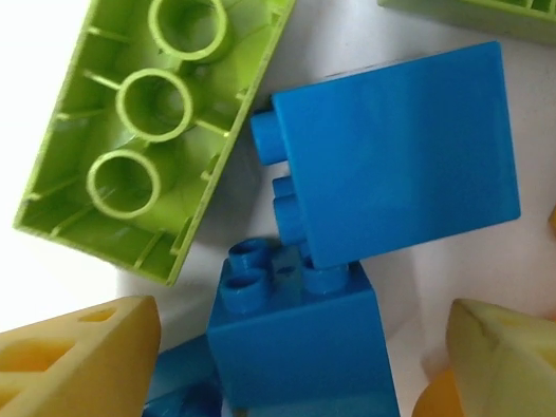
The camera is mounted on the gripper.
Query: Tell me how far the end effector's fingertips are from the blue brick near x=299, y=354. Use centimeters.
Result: 1.7 cm
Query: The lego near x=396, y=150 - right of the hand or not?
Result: Yep
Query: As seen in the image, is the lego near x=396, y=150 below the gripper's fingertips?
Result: Nope
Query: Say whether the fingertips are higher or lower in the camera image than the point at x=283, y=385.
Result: Higher
